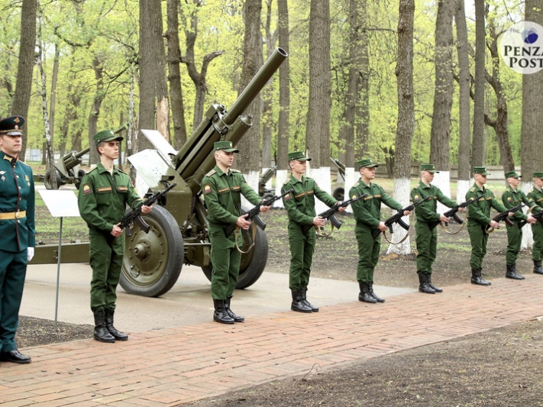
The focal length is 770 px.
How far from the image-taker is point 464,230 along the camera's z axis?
21.6m

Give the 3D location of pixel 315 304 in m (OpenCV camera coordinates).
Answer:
(0.57, 1.33, 10.09)

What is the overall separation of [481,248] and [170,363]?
7460mm

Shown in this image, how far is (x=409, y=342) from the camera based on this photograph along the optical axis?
25.6 feet

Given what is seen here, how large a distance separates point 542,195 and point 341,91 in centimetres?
1573

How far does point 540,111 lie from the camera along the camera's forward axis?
17350 mm

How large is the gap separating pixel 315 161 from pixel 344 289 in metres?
9.26

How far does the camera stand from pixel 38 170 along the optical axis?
160 feet

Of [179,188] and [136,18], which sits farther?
[136,18]

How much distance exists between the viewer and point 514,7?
28563 millimetres

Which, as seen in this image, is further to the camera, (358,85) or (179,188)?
(358,85)

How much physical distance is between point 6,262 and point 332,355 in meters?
3.01

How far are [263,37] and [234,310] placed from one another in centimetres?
3452

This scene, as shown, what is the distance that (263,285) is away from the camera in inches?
456

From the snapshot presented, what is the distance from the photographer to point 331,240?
17.8m

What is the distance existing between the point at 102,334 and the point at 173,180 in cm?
385

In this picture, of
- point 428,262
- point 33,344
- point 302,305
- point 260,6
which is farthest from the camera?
point 260,6

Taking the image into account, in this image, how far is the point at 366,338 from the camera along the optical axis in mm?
7894

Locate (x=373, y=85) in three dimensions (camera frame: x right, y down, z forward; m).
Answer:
(3.85, -4.45, 28.78)

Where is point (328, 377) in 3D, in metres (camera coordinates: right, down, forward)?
(0.45, 1.39, 6.09)

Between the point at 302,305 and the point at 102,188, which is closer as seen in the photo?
the point at 102,188

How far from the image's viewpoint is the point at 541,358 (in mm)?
6794

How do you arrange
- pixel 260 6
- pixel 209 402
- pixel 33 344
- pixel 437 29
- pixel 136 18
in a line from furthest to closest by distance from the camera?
1. pixel 136 18
2. pixel 437 29
3. pixel 260 6
4. pixel 33 344
5. pixel 209 402
